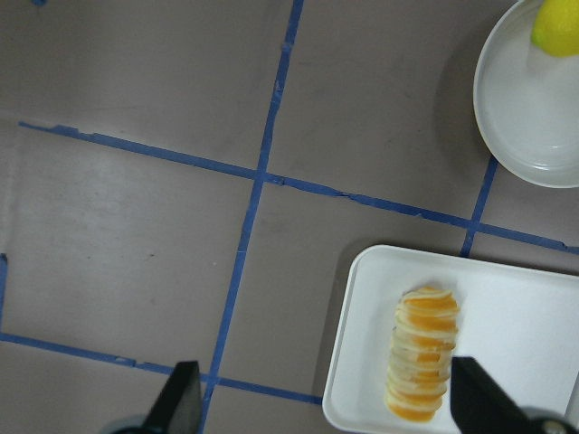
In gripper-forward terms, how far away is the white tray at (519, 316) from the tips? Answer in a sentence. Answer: The gripper's remaining advance to be level with the white tray at (519, 316) is 305 mm.
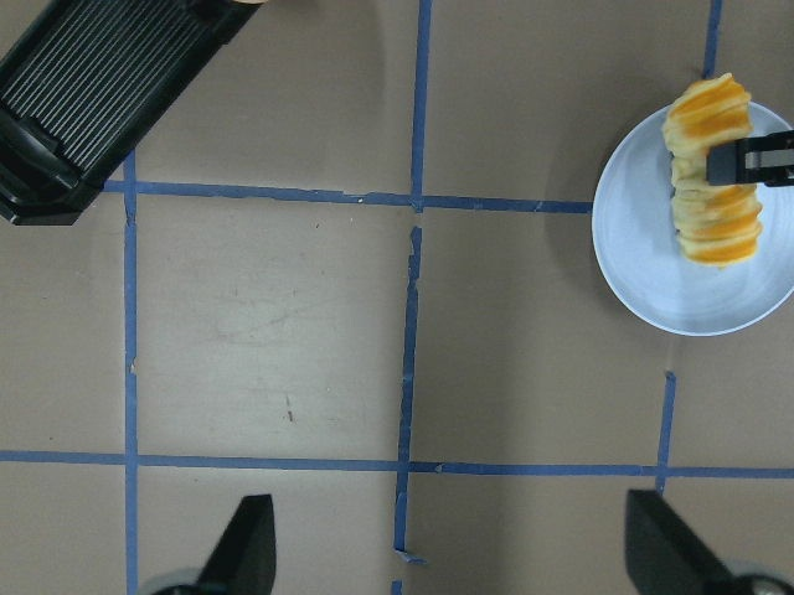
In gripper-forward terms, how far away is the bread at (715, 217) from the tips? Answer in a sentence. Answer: The gripper's remaining advance to be level with the bread at (715, 217) is 303 mm.
